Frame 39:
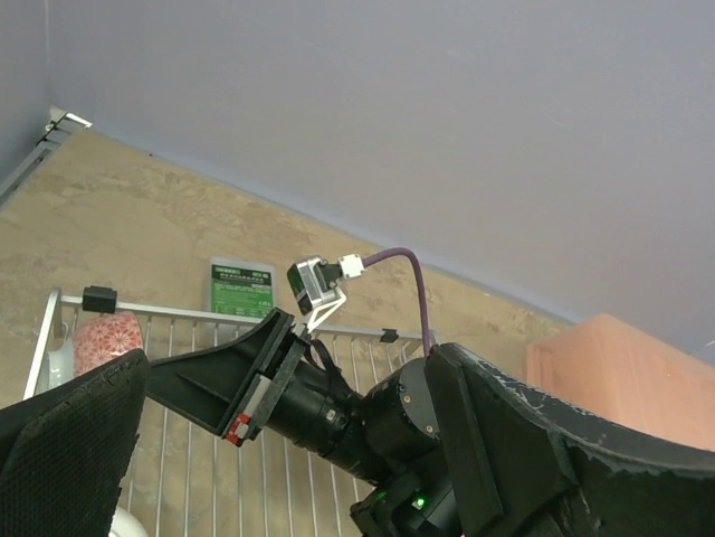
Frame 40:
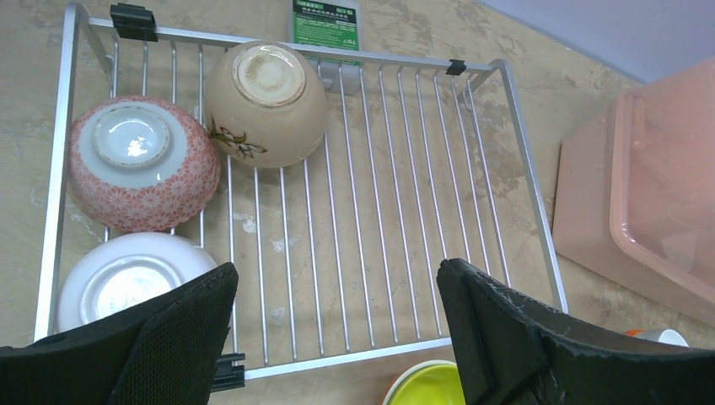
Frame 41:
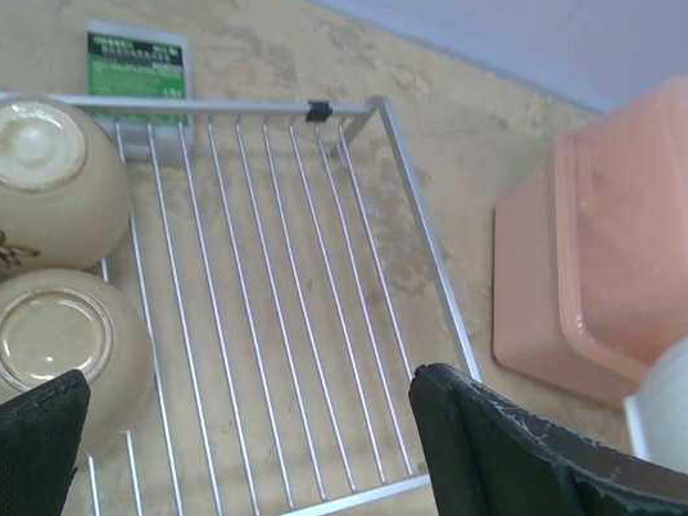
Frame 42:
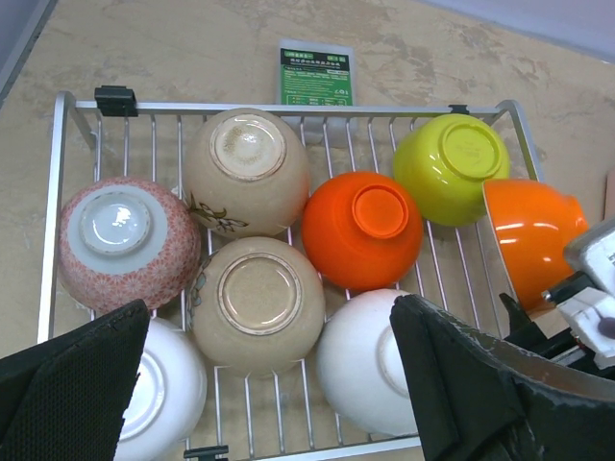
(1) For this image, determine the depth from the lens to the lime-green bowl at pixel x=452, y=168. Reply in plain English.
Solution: Somewhere near 36.4 cm.
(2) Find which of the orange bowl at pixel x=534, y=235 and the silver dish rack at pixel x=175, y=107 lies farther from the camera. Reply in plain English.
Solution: The silver dish rack, I'd say.
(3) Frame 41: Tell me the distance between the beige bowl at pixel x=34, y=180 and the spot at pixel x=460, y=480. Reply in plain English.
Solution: They're about 27.7 cm apart.
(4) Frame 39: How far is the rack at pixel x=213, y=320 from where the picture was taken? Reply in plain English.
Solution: 51.1 cm, roughly.
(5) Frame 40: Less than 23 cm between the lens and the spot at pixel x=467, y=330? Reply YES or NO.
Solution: YES.
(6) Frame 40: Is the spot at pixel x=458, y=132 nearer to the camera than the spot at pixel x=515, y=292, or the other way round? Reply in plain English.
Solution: The spot at pixel x=515, y=292, I think.
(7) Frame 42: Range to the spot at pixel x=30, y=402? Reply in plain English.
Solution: It's roughly 7.7 cm from the lens.
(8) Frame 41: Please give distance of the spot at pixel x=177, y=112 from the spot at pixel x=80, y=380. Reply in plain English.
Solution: About 29.6 cm, straight-line.
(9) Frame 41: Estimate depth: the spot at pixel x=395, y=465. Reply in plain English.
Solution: Maybe 43.6 cm.
